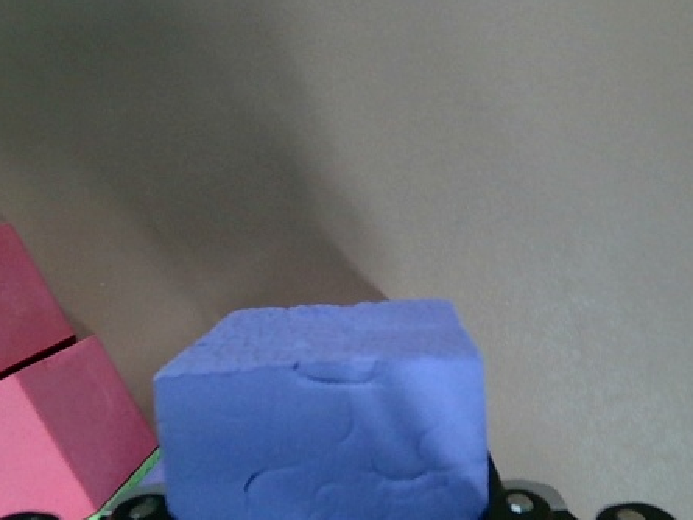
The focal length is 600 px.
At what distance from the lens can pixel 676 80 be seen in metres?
0.253

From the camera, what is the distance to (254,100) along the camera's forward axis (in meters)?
0.269

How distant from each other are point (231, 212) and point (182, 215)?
2.2 centimetres

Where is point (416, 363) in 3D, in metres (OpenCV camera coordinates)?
(0.012, 0.018, 0.106)

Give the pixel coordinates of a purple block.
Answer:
(324,447)

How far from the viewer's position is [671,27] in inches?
9.85

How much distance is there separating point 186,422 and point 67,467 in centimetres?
15.0

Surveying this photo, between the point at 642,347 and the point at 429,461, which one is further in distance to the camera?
the point at 642,347

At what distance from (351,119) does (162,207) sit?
95mm

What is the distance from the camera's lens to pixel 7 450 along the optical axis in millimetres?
231

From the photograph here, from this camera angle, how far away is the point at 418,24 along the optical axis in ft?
0.851

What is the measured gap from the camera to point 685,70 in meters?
0.252

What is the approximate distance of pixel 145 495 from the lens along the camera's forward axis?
0.402 feet

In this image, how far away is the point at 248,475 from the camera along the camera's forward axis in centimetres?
10.9

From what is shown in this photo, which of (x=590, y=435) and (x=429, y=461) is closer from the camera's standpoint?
(x=429, y=461)

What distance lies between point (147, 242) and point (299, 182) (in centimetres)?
7.5

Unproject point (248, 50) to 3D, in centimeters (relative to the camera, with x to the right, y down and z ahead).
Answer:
(-4.4, -9.4, 26.7)

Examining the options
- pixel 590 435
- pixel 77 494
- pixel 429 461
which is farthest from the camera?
pixel 590 435
